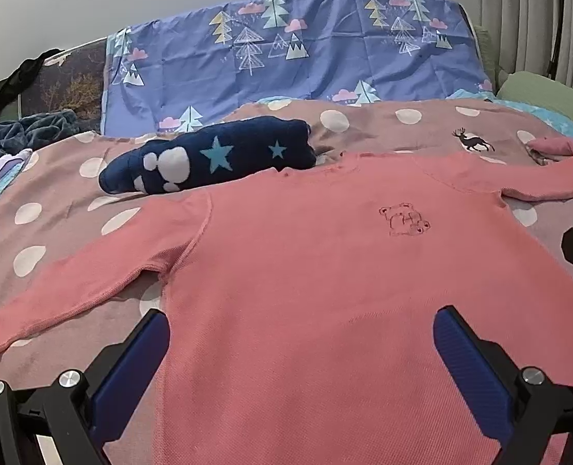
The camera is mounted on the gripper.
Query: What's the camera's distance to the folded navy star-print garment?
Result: Approximately 0.487 m.
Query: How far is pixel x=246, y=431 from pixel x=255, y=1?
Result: Around 1.239 m, point to point.
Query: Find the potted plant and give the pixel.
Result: I don't see any potted plant in this image.
